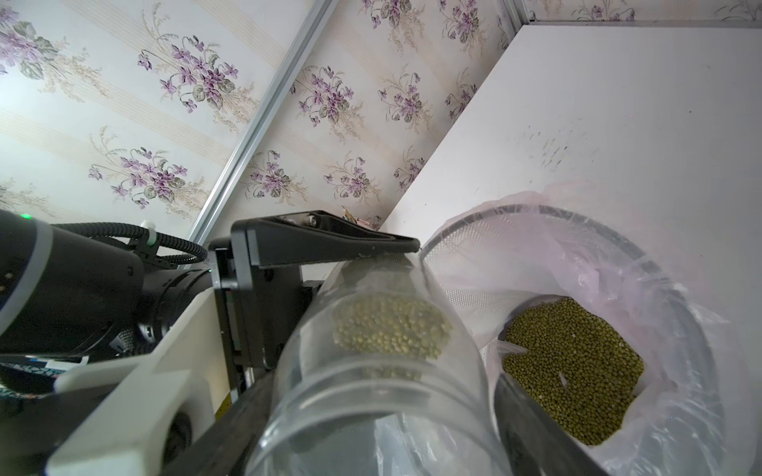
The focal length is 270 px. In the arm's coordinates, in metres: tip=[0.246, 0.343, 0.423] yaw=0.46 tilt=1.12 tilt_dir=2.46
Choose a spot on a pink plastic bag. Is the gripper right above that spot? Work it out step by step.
Pink plastic bag: at (618, 264)
Spot straight below the gripper: (580, 391)
Error right in the picture ≈ 0.080 m
Error up in the picture ≈ 0.073 m
Picture right, in the arm's axes = (cos(yaw), sin(yaw)) = (cos(0.46), sin(0.46)) = (0.896, 0.444)
Picture up, in the arm's axes = (-sin(yaw), cos(yaw)) = (-0.444, 0.896)
Move = error right × picture right + error up × picture up = 0.080 × (0.896, 0.444) + 0.073 × (-0.444, 0.896) = (0.039, 0.101) m
Target = tip + move = (0.246, 0.343) + (0.039, 0.101) = (0.285, 0.444) m
Length of the move = √(0.039² + 0.101²) = 0.108 m
Lined up (within 0.02 m)? 0.108 ≥ 0.02, so no
